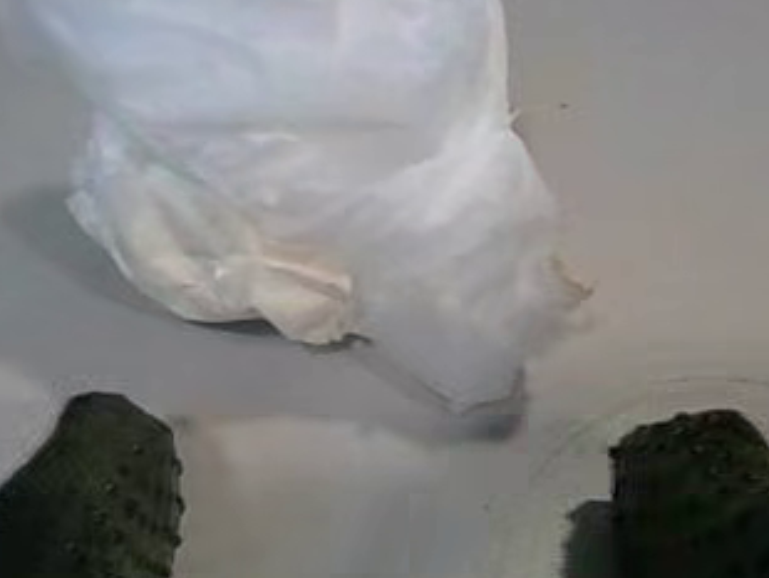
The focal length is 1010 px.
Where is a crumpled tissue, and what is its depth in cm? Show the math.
Pixel: (284, 105)
Edge pixels: (84, 151), (504, 39)
Span in the image = √((504 − 84)² + (151 − 39)²) = 435 px
Actual span ≈ 4.3 cm
Distance from the camera = focal length × actual span / span in the image = 1010 × 4.3 / 435 = 10.0 cm
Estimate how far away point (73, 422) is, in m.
0.094
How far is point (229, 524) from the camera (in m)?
0.103
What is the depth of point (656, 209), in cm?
12.6
